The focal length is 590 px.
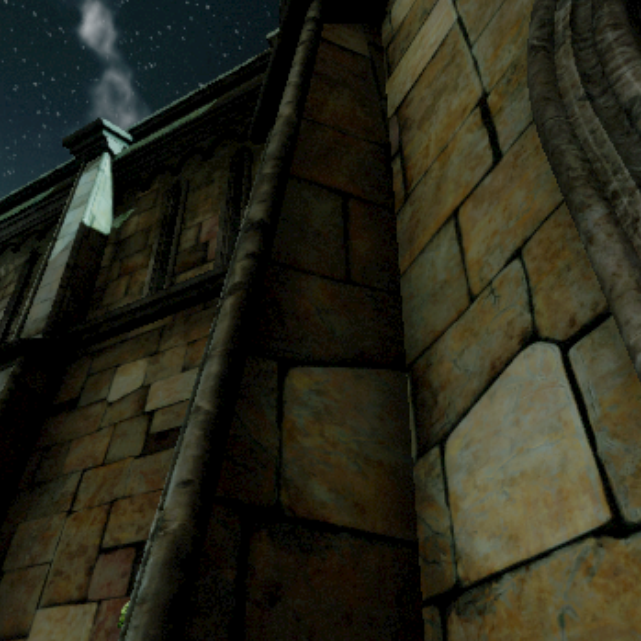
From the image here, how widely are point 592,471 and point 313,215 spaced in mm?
1569

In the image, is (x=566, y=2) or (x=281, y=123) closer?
(x=566, y=2)

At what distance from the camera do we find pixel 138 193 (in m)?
8.63

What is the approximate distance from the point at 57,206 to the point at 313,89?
24.0 feet

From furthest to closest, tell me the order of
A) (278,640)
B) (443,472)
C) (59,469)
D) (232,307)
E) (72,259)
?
(72,259) > (59,469) > (232,307) > (443,472) > (278,640)

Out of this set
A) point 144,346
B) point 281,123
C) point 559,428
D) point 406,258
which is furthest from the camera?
point 144,346

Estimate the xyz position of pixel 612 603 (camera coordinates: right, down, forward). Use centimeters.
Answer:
(52, 51, 106)

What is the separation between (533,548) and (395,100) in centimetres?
272

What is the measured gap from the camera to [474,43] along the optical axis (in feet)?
9.08

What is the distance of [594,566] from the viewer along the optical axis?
112 cm

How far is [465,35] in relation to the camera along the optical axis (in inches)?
114

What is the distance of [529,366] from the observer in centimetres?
154

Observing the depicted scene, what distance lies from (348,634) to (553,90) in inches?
61.6

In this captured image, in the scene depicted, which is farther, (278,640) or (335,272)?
(335,272)

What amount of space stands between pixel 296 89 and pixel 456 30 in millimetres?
769

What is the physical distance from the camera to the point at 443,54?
306 cm

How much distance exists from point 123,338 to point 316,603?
5.38m

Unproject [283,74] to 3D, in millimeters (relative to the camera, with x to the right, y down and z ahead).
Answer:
(-277, -1577, 4155)

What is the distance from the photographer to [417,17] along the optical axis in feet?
12.1

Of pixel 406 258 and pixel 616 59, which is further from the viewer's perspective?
pixel 406 258

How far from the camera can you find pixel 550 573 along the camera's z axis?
120cm

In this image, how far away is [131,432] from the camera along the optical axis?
16.4 feet

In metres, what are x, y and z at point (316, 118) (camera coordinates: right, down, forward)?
(-0.04, -0.96, 3.08)
